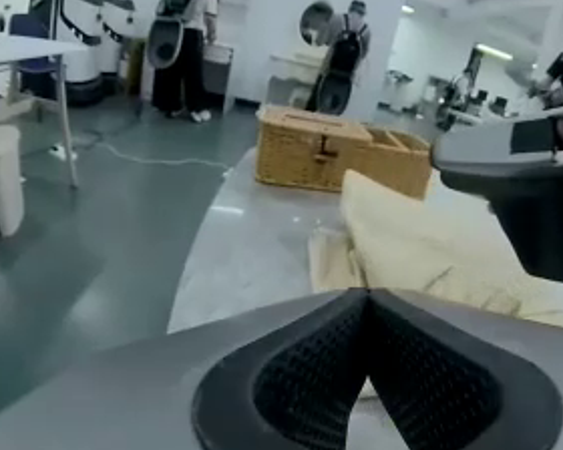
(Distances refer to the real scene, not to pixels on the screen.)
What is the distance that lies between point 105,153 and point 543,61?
4.639 metres

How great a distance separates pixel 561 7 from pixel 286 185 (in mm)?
4251

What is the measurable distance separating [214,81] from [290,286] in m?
3.523

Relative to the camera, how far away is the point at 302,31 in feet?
10.538

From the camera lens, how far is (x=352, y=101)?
3.710m

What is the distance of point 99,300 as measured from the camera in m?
1.184

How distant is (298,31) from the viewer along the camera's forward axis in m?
3.213

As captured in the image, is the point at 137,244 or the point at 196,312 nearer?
the point at 196,312

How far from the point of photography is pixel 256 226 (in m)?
0.386

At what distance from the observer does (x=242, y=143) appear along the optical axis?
2.697 meters

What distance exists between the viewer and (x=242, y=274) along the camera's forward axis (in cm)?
31.6

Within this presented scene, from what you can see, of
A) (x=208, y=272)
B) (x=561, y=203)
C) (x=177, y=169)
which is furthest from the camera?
(x=177, y=169)

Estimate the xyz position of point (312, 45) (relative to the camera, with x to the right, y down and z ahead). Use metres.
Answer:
(0.305, -2.197, 3.310)

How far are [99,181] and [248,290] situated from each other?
1.861 meters

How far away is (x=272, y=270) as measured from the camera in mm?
325

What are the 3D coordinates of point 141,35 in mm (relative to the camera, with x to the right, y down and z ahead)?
(-1829, -2158, 3218)

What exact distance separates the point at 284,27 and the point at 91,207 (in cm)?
295.1

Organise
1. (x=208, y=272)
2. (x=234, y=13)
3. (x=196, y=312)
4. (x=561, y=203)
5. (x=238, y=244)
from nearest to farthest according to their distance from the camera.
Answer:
(x=561, y=203) < (x=196, y=312) < (x=208, y=272) < (x=238, y=244) < (x=234, y=13)

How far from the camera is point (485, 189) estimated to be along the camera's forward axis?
0.164 meters

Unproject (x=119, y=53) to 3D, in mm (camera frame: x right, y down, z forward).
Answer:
(-1900, -1757, 2975)

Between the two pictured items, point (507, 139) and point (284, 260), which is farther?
point (284, 260)

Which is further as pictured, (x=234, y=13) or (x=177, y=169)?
(x=234, y=13)

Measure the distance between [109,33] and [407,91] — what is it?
18.335 ft
